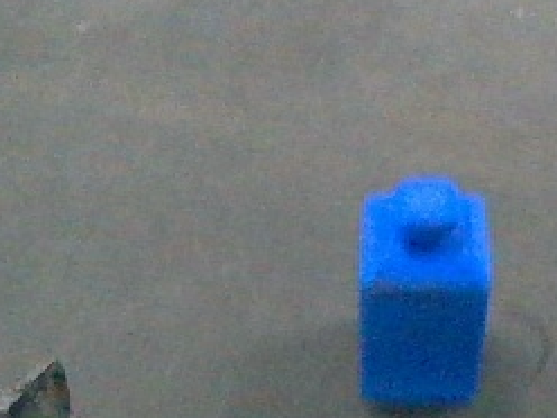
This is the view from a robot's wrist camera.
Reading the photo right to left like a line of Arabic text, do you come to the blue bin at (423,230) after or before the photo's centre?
before

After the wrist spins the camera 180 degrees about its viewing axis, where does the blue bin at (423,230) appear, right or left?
left

